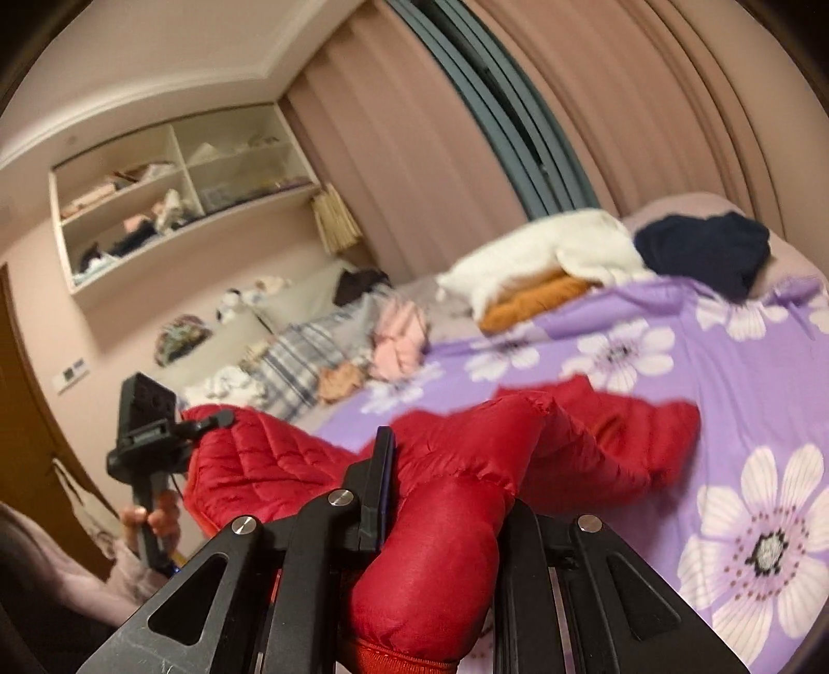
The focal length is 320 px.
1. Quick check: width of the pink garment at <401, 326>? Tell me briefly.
About 16.0 cm, judging by the image.
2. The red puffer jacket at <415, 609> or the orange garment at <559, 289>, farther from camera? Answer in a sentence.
The orange garment is more distant.
